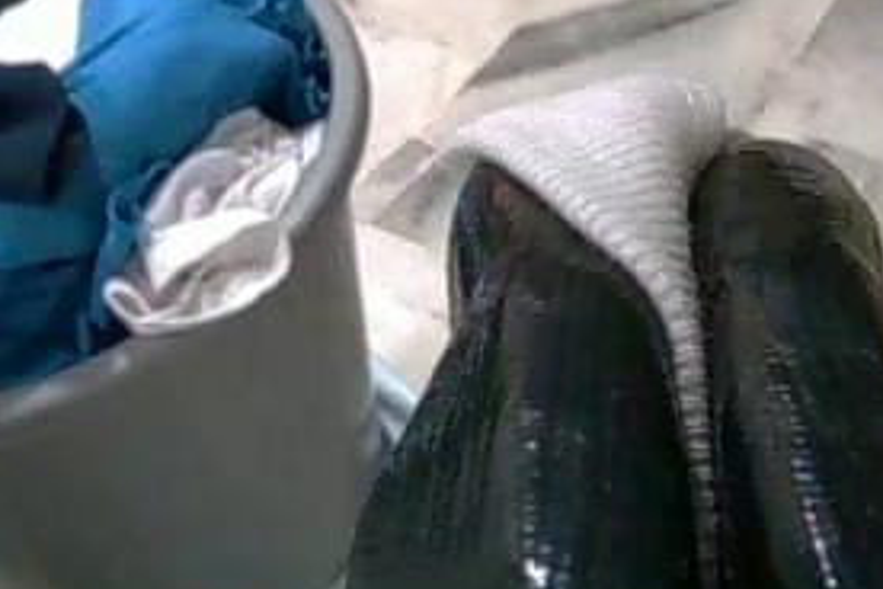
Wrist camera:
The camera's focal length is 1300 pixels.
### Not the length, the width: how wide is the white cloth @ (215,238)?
To fit around the white cloth @ (215,238), the fingers should spread 5.7 centimetres.

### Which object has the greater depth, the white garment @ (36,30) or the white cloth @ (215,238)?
From the camera's viewpoint, the farther of the white garment @ (36,30) and the white cloth @ (215,238) is the white garment.

